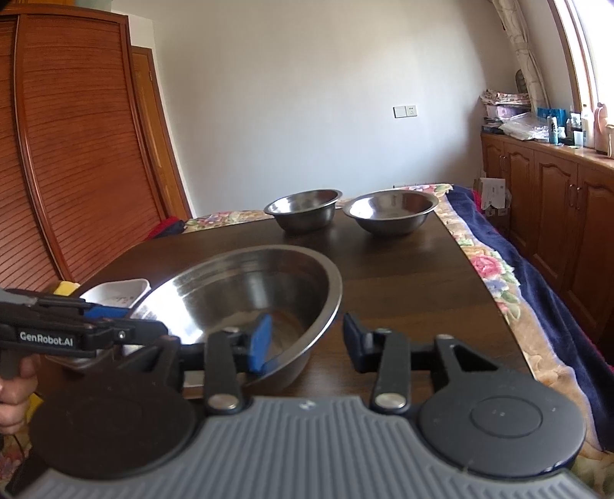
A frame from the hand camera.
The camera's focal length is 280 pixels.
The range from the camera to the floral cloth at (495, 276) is 61.9 centimetres.
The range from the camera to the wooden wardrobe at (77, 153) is 82.4 centimetres.
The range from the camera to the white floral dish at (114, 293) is 31.3 centimetres.
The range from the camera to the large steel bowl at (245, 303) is 20.9 centimetres.
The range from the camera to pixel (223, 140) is 211.9 centimetres.
